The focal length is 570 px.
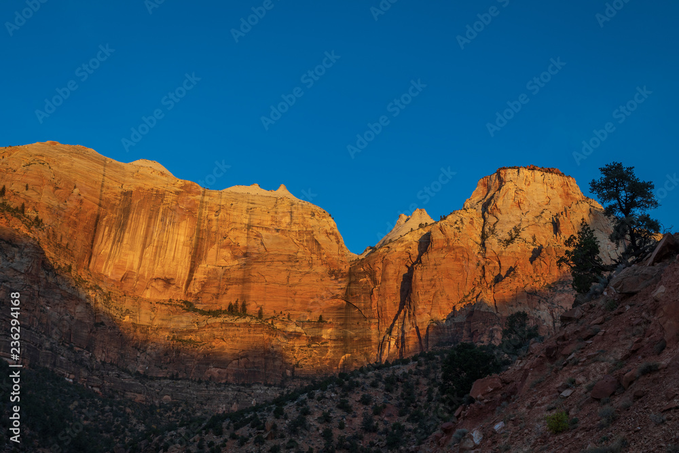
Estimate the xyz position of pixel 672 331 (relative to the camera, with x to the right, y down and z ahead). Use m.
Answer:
(10.08, 3.18, 17.31)

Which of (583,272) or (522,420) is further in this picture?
(583,272)

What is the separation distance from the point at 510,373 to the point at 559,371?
163 inches

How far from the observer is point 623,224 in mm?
33375

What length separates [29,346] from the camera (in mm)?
68062

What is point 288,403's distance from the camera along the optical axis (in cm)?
4838

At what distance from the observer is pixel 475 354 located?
129ft

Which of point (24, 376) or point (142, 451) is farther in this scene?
point (24, 376)

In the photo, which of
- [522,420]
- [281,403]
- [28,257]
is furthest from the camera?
[28,257]

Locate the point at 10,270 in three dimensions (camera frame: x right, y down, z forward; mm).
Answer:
(-41929, 5625, 72938)

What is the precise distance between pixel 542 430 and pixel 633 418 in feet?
14.1

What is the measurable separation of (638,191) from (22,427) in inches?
2035

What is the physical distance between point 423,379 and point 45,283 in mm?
54693

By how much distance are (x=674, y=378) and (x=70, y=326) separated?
3075 inches

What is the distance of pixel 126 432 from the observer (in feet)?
203

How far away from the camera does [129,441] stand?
56188 millimetres

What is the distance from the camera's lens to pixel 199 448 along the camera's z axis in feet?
137

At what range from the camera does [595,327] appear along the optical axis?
74.4 feet

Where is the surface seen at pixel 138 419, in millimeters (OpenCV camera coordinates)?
(-23579, 22661, 67250)

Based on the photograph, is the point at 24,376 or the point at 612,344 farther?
the point at 24,376

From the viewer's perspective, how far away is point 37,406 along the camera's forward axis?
177 ft

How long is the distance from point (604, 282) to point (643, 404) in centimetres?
1398

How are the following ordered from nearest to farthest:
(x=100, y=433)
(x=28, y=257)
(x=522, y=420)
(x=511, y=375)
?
(x=522, y=420)
(x=511, y=375)
(x=100, y=433)
(x=28, y=257)
